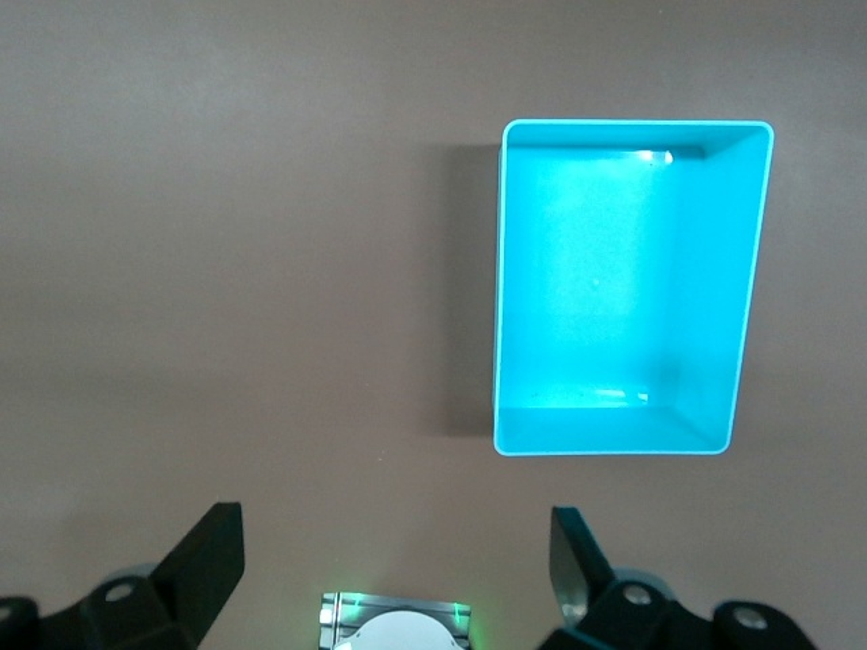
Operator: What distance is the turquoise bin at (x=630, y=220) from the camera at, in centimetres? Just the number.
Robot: 57.6
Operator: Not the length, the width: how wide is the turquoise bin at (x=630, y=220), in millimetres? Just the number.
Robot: 249
